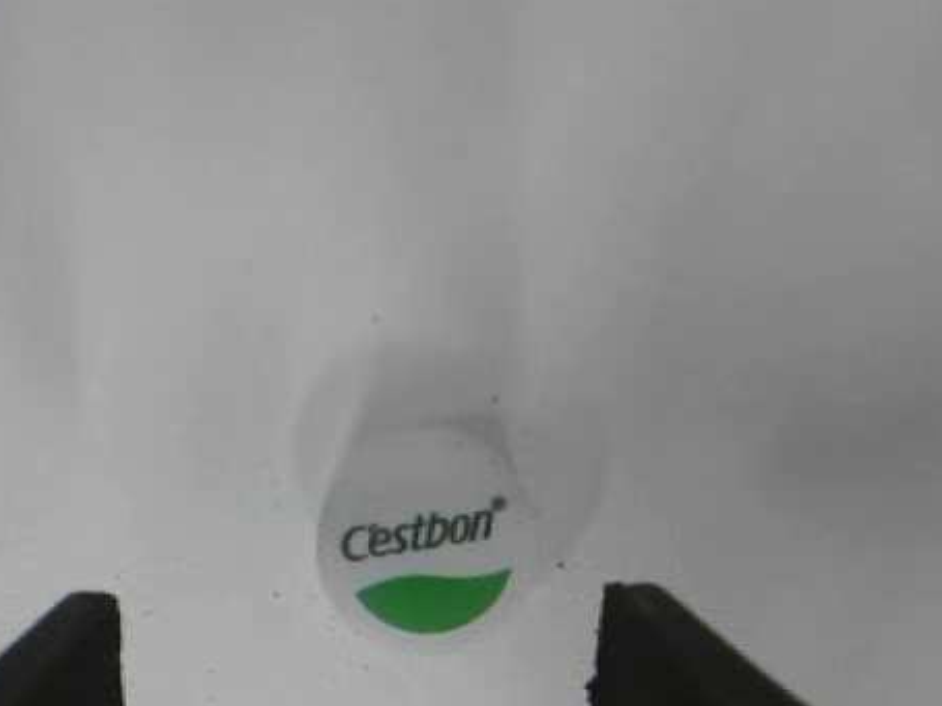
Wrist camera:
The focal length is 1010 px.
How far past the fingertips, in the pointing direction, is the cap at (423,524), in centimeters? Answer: Close to 1.1 centimeters.
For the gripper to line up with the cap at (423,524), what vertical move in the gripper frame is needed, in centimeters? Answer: 1.3 centimeters up in the wrist view.
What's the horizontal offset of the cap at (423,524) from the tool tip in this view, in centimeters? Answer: From here, 0.8 centimeters to the right.
